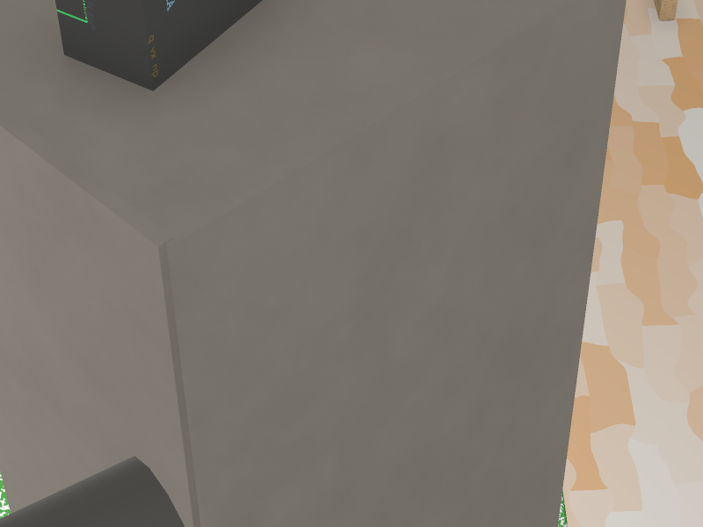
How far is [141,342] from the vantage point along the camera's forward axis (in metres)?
0.778

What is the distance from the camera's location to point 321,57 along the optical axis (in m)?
0.814

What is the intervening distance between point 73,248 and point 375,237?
157 mm

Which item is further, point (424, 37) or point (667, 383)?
point (667, 383)

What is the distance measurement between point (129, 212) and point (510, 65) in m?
0.230

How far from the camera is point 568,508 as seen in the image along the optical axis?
2.304 m

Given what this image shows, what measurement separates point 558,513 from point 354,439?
13.25 inches

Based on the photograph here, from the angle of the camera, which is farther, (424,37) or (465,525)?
(465,525)

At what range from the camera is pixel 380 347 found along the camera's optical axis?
888 mm

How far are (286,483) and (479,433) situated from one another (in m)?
0.189

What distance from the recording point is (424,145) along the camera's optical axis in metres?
0.816

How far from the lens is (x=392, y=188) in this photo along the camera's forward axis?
0.815m

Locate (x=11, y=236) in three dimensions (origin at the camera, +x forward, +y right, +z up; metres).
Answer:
(0.836, -0.179, 0.014)

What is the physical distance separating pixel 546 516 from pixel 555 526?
1.12 inches

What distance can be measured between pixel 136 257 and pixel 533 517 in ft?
1.758

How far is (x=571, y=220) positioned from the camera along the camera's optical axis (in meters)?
0.976

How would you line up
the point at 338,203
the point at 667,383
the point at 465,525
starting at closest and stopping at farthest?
the point at 338,203
the point at 465,525
the point at 667,383

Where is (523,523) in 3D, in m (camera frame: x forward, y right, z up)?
(1.166, 0.126, -0.192)

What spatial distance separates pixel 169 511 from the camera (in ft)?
1.914

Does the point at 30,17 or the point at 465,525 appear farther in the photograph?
the point at 465,525

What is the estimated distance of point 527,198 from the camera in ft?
3.026

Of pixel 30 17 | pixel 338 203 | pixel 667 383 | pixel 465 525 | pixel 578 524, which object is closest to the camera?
pixel 338 203

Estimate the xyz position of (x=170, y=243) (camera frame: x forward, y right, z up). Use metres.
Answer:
(0.712, -0.081, 0.009)
